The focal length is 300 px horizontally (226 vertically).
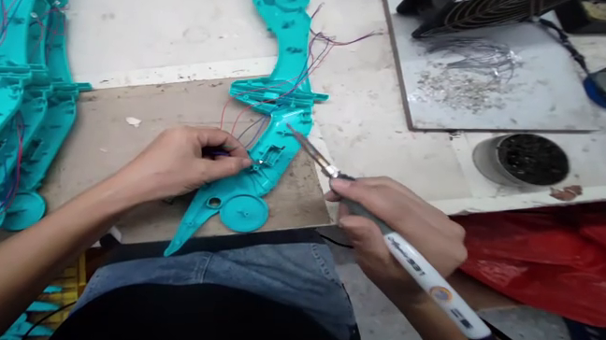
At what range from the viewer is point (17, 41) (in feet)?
0.655

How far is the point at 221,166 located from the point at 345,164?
0.452 ft

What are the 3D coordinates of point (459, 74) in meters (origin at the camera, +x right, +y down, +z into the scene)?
(0.163, -0.139, 0.358)

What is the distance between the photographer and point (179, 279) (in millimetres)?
391

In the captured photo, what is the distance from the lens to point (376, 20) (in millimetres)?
355

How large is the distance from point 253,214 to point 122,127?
17.7 centimetres

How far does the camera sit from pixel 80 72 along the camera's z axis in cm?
26.9

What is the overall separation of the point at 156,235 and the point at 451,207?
0.923 ft

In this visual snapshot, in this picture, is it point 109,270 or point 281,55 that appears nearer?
point 281,55

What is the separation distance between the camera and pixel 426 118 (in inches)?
13.51

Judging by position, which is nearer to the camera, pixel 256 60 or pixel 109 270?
pixel 256 60

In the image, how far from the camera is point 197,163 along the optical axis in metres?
0.224

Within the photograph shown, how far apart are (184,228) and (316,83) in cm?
23.7

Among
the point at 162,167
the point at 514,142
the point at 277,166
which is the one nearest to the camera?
the point at 162,167

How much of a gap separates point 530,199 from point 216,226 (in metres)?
0.304

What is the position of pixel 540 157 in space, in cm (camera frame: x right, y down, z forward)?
(21.6, -2.2, 36.0)

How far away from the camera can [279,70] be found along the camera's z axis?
308 mm

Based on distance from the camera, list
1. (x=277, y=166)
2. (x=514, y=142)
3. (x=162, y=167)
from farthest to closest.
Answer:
1. (x=514, y=142)
2. (x=277, y=166)
3. (x=162, y=167)

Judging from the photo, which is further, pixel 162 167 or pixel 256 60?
pixel 256 60

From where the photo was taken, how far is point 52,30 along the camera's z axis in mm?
248

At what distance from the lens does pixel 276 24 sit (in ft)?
1.025

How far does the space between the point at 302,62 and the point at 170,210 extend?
24.5 cm

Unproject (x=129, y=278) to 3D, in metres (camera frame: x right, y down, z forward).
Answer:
(-0.212, 0.176, 0.370)
